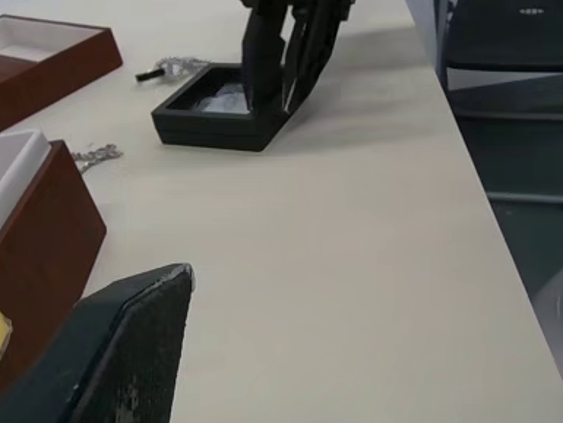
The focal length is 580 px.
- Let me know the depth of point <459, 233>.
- 23.1 cm
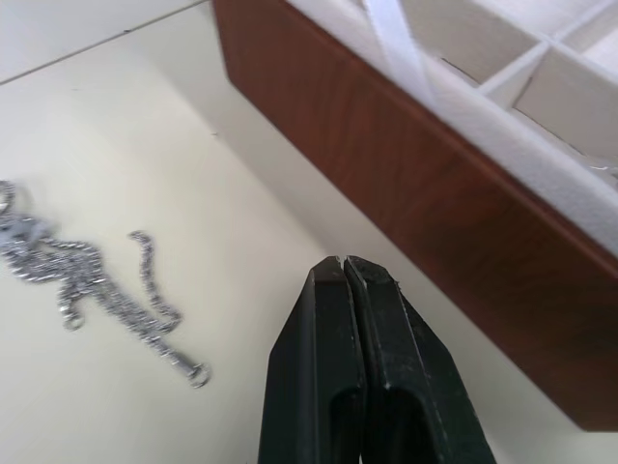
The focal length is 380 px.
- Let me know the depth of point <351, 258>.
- 9.7 cm
